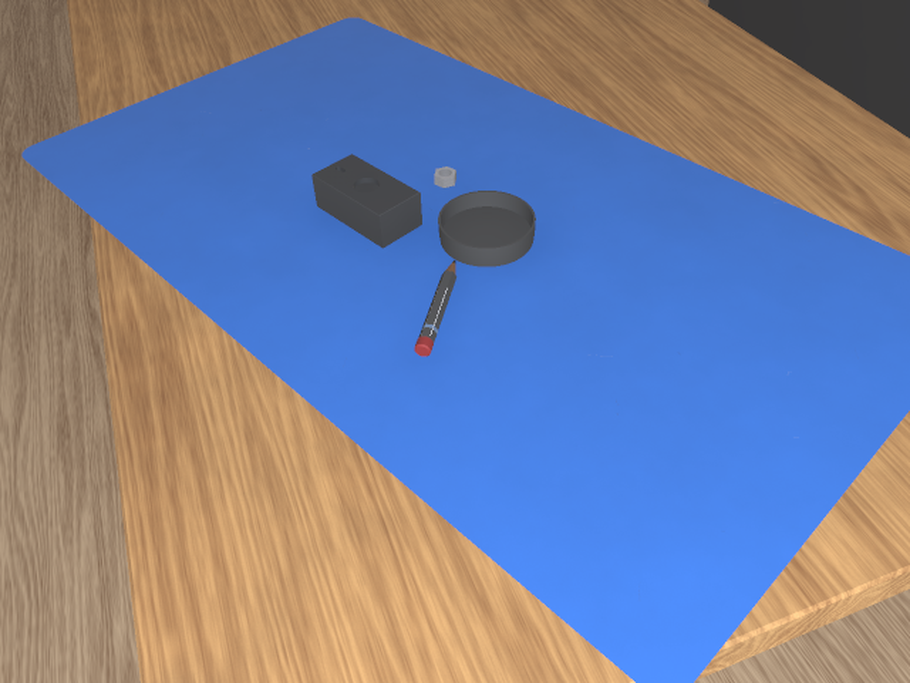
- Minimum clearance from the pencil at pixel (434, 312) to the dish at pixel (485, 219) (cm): 0.5 cm
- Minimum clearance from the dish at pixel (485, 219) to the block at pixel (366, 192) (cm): 1.6 cm
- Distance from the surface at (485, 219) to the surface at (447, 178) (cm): 5.7 cm
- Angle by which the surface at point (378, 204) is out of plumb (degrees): 89 deg
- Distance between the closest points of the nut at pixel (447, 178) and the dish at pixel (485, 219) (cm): 3.7 cm
